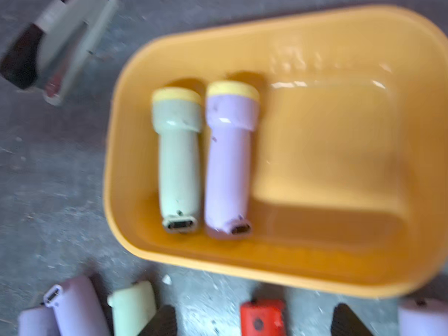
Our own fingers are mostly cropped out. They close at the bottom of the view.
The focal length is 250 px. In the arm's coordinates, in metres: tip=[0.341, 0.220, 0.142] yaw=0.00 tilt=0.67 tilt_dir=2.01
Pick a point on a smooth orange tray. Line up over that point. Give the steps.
Smooth orange tray: at (356, 197)
Where the gripper would land: (284, 281)
Gap right in the picture ~ 0.048 m
Gap up in the picture ~ 0.052 m
Picture right, in the arm's axes = (cos(yaw), sin(yaw)) = (cos(0.00), sin(0.00)) = (1.000, 0.000)
Picture up, in the arm's axes = (-sin(yaw), cos(yaw)) = (0.000, 1.000)
Move = gap right * picture right + gap up * picture up = 0.048 * (1.000, 0.000) + 0.052 * (0.000, 1.000) = (0.048, 0.052) m
Goal = tip + move = (0.341, 0.220) + (0.048, 0.052) = (0.389, 0.272) m
Length of the move = sqrt(0.048**2 + 0.052**2) = 0.071 m
Already lined up (within 0.02 m)? 0.071 >= 0.02, so no
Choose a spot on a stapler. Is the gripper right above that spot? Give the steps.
Stapler: at (44, 60)
Where the gripper would land: (284, 281)
Gap right in the picture ~ -0.279 m
Gap up in the picture ~ 0.201 m
Picture right, in the arm's axes = (cos(yaw), sin(yaw)) = (cos(0.00), sin(0.00)) = (1.000, 0.000)
Picture up, in the arm's axes = (-sin(yaw), cos(yaw)) = (0.000, 1.000)
Move = gap right * picture right + gap up * picture up = -0.279 * (1.000, 0.000) + 0.201 * (0.000, 1.000) = (-0.279, 0.201) m
Goal = tip + move = (0.341, 0.220) + (-0.279, 0.201) = (0.062, 0.421) m
Length of the move = sqrt((-0.279)**2 + 0.201**2) = 0.344 m
Lined up (within 0.02 m)? 0.344 >= 0.02, so no
